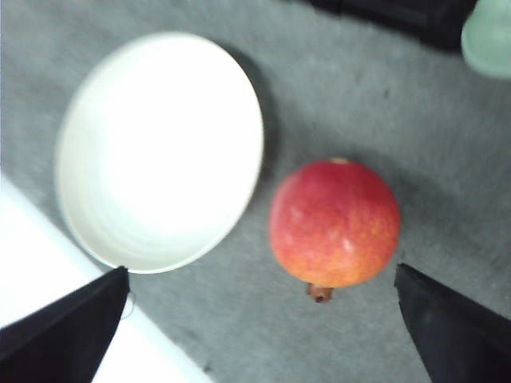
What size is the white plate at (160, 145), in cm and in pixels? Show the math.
Physical span ≈ 20.1 cm
Edges: (131, 271), (187, 34)
Apparent span = √((187 - 131)² + (271 - 34)²) = 244 px
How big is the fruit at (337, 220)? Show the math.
Physical span ≈ 7.8 cm
Edges: (275, 255), (391, 191)
Apparent span = √((391 - 275)² + (255 - 191)²) = 132 px
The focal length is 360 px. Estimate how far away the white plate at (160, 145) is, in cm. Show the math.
Depth = focal length · physical span / apparent span = 360 · 20.1 / 244 = 29.7 cm
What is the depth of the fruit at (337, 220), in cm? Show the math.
Depth = focal length · physical span / apparent span = 360 · 7.8 / 132 = 21.3 cm
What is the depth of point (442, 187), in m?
0.244
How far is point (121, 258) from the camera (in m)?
0.302
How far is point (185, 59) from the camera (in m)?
0.314
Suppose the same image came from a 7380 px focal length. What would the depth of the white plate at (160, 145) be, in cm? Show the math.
Depth = focal length · physical span / apparent span = 7380 · 20.1 / 244 = 607.9 cm
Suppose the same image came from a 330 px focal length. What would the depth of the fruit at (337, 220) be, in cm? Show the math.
Depth = focal length · physical span / apparent span = 330 · 7.8 / 132 = 19.5 cm
